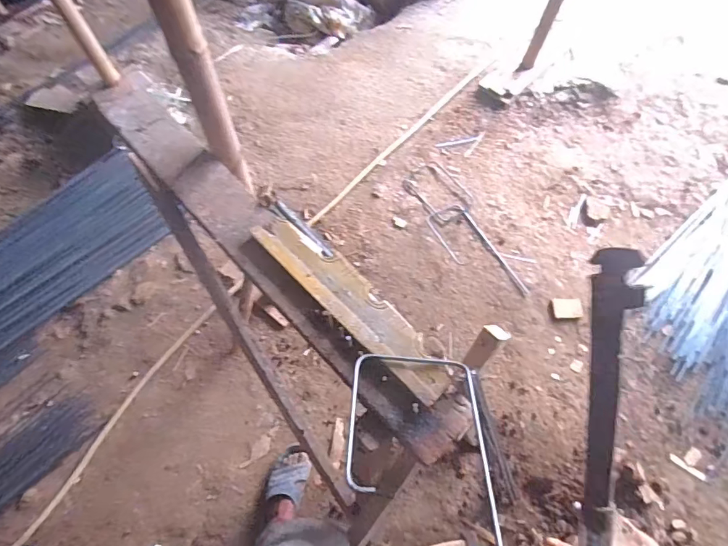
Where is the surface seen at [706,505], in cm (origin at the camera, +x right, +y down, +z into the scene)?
(103.0, 70.0, 133.1)

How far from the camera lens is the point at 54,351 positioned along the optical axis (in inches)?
73.20

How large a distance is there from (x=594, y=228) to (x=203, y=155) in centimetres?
151.6

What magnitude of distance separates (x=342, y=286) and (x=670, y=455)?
1.312m

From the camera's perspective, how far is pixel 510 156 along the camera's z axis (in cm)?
189.1

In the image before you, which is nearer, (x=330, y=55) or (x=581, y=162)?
(x=581, y=162)

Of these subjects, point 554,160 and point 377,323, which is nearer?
point 377,323

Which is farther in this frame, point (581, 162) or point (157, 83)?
point (157, 83)

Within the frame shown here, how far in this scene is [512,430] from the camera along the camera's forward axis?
1.410 m

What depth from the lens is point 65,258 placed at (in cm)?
193.2

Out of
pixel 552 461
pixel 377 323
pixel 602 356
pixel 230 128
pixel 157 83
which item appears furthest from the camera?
pixel 157 83

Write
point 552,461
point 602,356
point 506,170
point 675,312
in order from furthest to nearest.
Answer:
point 506,170
point 675,312
point 552,461
point 602,356

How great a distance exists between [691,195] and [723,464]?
1090mm

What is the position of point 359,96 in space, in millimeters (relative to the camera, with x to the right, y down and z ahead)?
(-23, -848, 2121)

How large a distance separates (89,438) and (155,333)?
0.404 meters

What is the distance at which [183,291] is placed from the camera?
1714mm

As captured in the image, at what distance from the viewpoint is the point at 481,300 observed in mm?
1581

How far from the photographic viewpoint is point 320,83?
219.6 cm

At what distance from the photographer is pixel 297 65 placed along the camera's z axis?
231.5 centimetres

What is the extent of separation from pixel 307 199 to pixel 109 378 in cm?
105.4

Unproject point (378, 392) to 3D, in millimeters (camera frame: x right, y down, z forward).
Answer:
(23, 190, 705)

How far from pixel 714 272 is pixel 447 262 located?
40.85 inches

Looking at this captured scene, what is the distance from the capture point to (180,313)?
167.4cm
